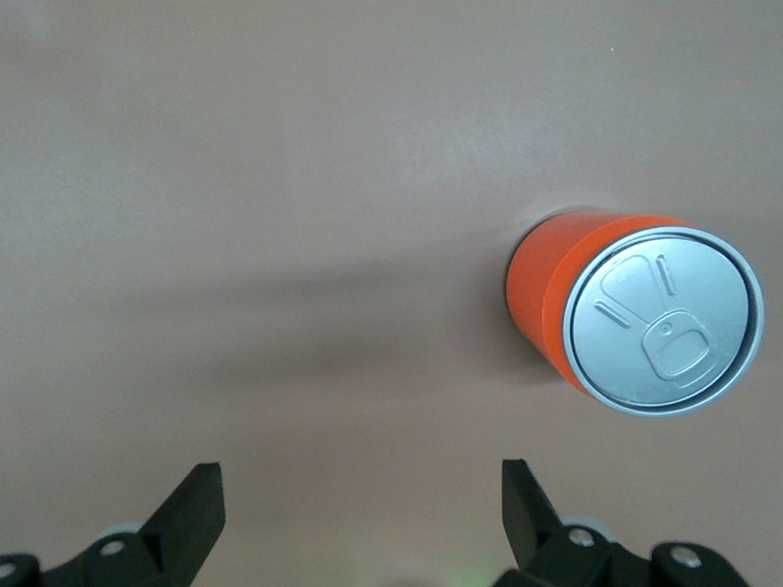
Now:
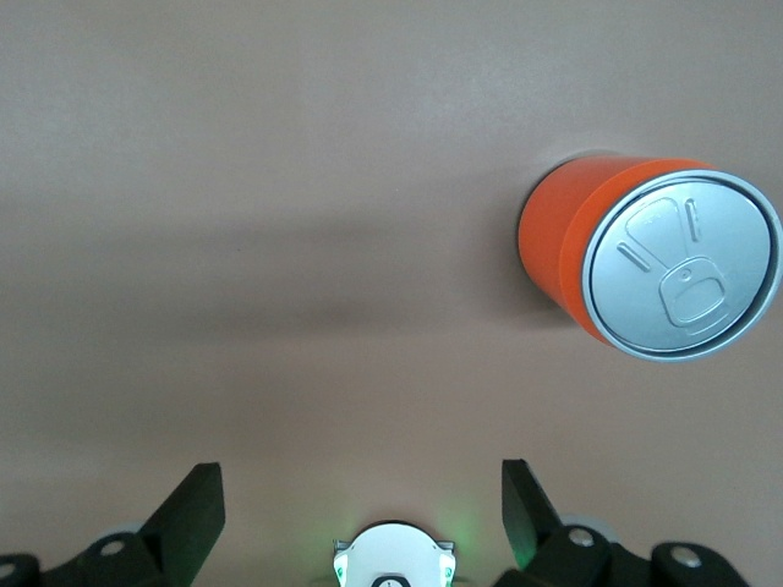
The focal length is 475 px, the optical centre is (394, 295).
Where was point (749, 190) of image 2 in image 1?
[719, 244]
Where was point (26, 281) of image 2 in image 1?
[31, 364]
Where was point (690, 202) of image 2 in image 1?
[661, 258]
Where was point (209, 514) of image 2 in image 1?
on the gripper
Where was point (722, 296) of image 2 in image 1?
[706, 347]
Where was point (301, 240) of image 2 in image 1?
[295, 309]
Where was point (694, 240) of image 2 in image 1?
[670, 294]
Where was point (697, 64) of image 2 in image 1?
[663, 120]
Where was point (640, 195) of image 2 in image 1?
[613, 253]
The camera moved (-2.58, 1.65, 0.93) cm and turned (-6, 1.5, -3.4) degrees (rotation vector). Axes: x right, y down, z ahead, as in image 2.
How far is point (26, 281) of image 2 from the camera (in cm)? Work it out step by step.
Match in image 1: (31, 364)
Lens distortion: small
With the camera's turn undone = (31, 364) rotated by (6, -1.5, 3.4) degrees = (12, 292)
Shift in x = 12 − 26 = -14 px
Pixels from centre = 12 − 394 = -382 px
Depth = (focal length × move right − pixels from centre × move ahead) ÷ shift = (475 × (-2.58) − (-382) × 0.93) ÷ (-14) = (-1225.5 − (-355.26)) ÷ (-14) = -870.24 ÷ (-14) = 62.2 cm
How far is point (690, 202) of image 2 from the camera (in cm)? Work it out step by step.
Match in image 1: (661, 258)
Lens distortion: small
With the camera's turn undone = (661, 258) rotated by (6, -1.5, 3.4) degrees = (651, 224)
Shift in x = 651 − 690 = -39 px
Pixels from centre = 651 − 394 = 257 px
Depth = (focal length × move right − pixels from centre × move ahead) ÷ shift = (475 × (-2.58) − 257 × 0.93) ÷ (-39) = (-1225.5 − 239.01) ÷ (-39) = -1464.51 ÷ (-39) = 37.6 cm
